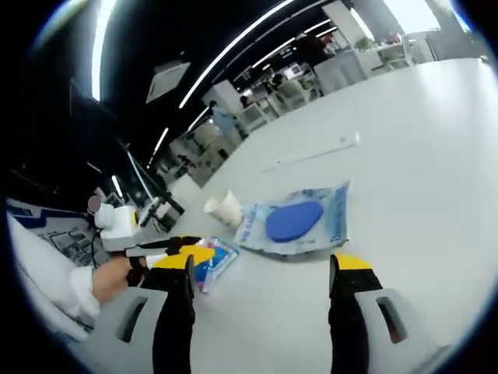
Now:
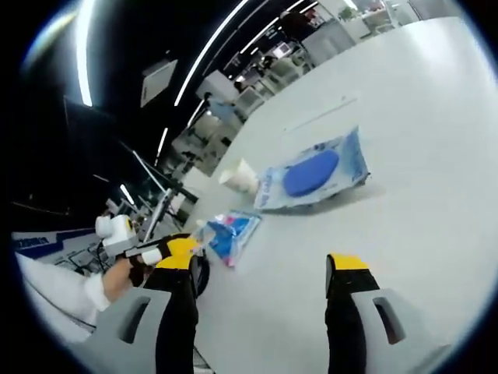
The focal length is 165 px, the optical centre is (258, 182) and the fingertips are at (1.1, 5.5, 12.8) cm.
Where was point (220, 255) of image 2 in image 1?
[196, 278]
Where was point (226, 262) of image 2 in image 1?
[199, 288]
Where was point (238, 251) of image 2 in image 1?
[212, 280]
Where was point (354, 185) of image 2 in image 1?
[331, 246]
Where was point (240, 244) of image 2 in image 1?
[215, 274]
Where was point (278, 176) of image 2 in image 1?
[262, 214]
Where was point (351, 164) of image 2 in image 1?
[332, 224]
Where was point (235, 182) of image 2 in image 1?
[219, 215]
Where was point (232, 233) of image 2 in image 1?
[209, 262]
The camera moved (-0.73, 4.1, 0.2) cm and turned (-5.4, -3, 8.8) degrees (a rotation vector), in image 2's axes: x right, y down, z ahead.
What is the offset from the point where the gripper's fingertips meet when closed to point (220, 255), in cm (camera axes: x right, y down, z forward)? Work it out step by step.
Match in image 1: (196, 278)
Lens distortion: too large to triangulate
Estimated depth ≈ 30.5 cm
Right of the camera ≈ -7.6 cm
Down from the camera ≈ 14.7 cm
Offset = (right, down, depth) − fingertips = (-7.6, 14.7, 30.5) − (1.1, 5.5, 12.8) = (-8.7, 9.2, 17.7) cm
Is that point where the fingertips would close? no
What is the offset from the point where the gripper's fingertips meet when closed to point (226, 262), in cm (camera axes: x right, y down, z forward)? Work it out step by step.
Match in image 1: (199, 288)
Lens distortion: too large to triangulate
Estimated depth ≈ 27.3 cm
Right of the camera ≈ -5.9 cm
Down from the camera ≈ 14.7 cm
Offset = (right, down, depth) − fingertips = (-5.9, 14.7, 27.3) − (1.1, 5.5, 12.8) = (-7.0, 9.2, 14.5) cm
Is that point where the fingertips would close? no
